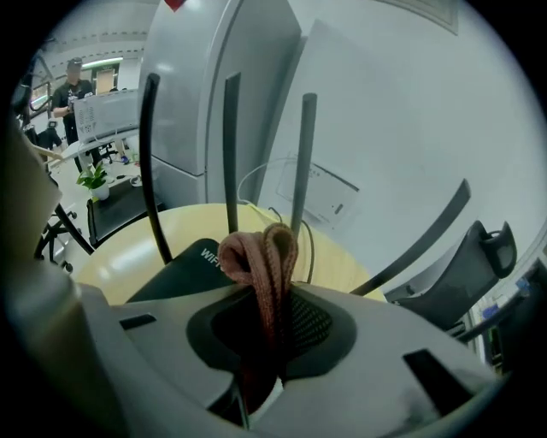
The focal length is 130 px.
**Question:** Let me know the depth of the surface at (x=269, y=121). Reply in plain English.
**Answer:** It's roughly 63.4 cm from the lens.

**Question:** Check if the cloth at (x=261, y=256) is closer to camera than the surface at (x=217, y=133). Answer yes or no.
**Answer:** Yes.

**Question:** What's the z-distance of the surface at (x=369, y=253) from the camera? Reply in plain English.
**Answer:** Estimated at 48.9 cm.

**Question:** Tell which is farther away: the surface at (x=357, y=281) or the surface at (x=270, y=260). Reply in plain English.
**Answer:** the surface at (x=357, y=281)

